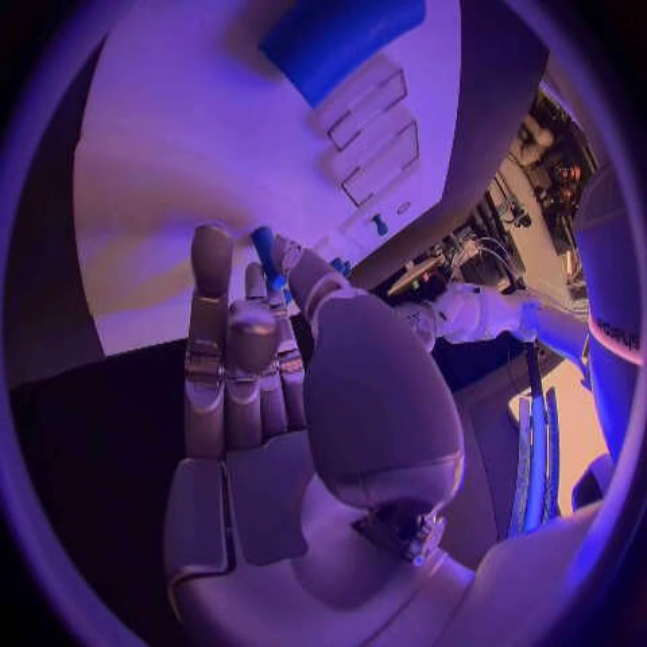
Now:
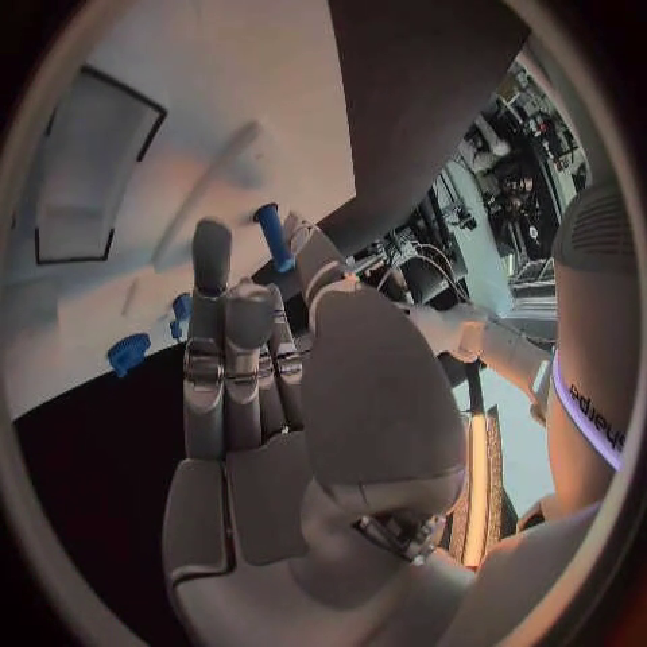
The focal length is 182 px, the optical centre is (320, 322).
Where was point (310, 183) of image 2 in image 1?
[423, 193]
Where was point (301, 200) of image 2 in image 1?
[415, 203]
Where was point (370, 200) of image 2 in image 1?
[446, 203]
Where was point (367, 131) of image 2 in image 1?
[454, 162]
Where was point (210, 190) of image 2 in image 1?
[390, 190]
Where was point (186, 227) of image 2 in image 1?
[370, 208]
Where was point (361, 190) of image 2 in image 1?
[443, 197]
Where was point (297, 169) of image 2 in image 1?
[421, 184]
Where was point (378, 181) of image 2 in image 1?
[453, 190]
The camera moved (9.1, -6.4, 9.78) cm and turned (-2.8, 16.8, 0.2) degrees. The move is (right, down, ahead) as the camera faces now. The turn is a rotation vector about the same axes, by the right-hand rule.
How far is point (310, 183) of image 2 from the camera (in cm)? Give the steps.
Same point in image 1: (423, 193)
Lens distortion: too large to triangulate
Estimated depth ≈ 14.5 cm
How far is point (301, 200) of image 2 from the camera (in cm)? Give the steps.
Same point in image 1: (415, 203)
Lens distortion: too large to triangulate
Estimated depth ≈ 16.1 cm
